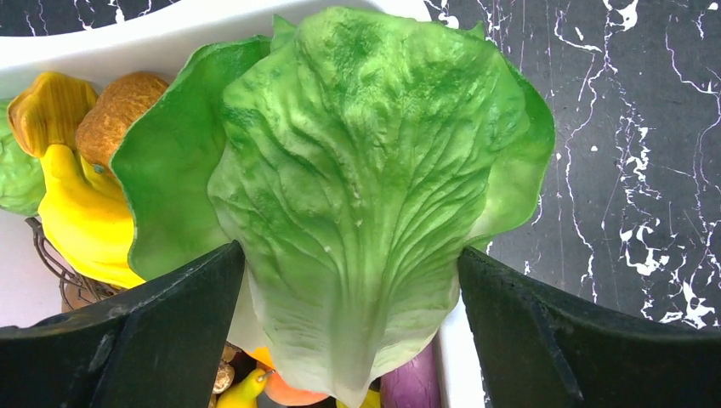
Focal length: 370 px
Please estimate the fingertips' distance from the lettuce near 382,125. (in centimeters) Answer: About 6.4 cm.
